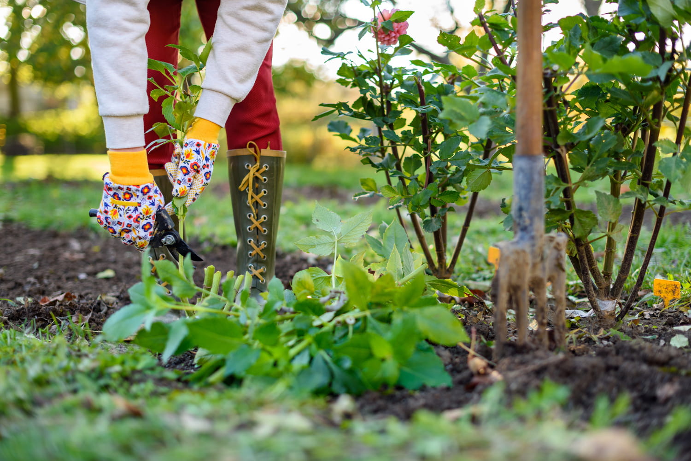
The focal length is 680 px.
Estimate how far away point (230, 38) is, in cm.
125.6
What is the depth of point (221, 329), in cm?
93.6
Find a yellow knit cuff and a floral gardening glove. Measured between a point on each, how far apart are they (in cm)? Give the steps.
Yellow knit cuff: pixel (129, 168), depth ≈ 118.8 cm
Floral gardening glove: pixel (129, 200), depth ≈ 118.8 cm
Offset across the image ≈ 5.6 cm
Depth offset = 118.8 - 118.8 = 0.0 cm
Distance = √(offset across the image² + depth offset²) = √(5.6² + 0.0²) = 5.6 cm
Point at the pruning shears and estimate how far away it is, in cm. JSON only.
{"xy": [166, 236], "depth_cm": 124.4}
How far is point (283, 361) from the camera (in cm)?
91.2
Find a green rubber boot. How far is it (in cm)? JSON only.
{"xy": [255, 209], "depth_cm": 146.0}
